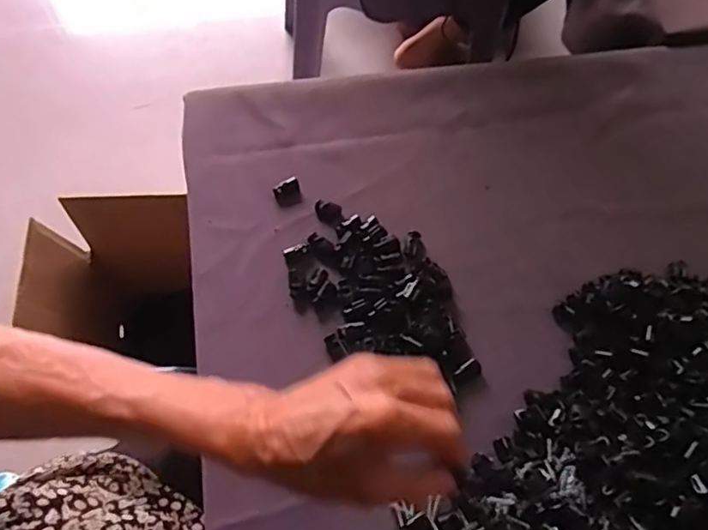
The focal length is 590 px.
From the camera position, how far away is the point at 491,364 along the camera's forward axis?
1.406ft

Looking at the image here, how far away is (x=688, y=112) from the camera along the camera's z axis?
523mm

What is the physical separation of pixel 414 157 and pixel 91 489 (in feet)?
1.120

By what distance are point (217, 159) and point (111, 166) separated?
79.1cm

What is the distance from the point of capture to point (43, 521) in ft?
1.217

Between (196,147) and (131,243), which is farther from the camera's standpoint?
(131,243)

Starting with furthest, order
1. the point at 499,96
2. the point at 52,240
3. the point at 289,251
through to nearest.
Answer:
the point at 52,240 > the point at 499,96 > the point at 289,251

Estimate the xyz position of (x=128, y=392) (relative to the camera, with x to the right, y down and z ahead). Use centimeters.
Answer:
(-11.9, 6.7, 31.6)

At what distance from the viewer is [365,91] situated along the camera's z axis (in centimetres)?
51.4

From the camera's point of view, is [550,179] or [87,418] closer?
[87,418]

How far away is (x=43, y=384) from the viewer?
30.8 centimetres

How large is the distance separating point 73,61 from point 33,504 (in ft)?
3.191

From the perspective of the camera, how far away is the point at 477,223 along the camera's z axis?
0.473m

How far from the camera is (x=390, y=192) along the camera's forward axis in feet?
1.567

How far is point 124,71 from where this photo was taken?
1118 millimetres

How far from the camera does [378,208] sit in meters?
0.470

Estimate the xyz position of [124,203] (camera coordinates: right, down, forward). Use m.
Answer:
(-0.274, -0.074, 0.712)

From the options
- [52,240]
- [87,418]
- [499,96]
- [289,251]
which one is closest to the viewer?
[87,418]

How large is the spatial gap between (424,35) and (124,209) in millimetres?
623

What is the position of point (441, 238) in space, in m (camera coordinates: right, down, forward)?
(0.069, -0.021, 0.465)

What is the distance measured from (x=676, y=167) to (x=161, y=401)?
441 millimetres

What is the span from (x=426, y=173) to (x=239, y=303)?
184mm

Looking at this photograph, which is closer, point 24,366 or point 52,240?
point 24,366
